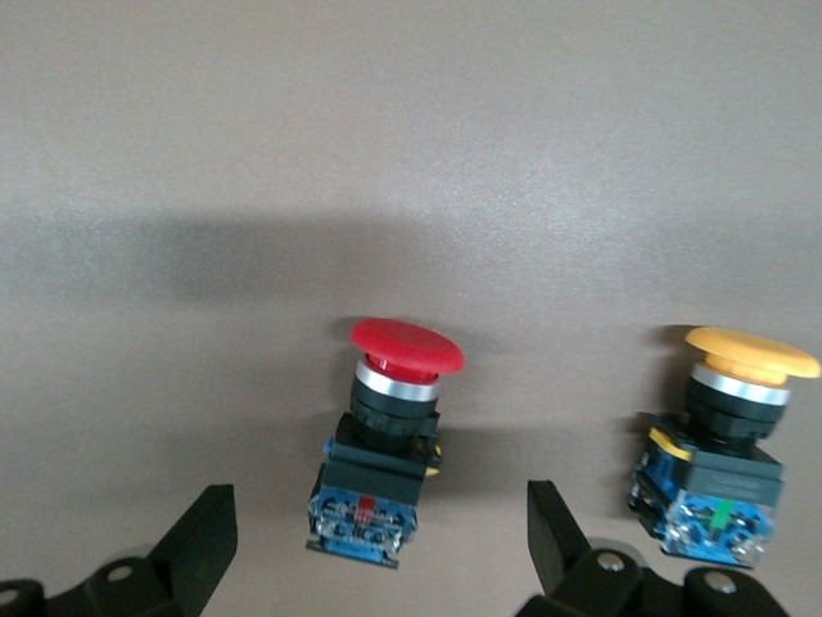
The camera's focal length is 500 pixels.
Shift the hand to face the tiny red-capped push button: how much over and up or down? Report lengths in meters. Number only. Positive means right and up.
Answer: +0.008, +0.048
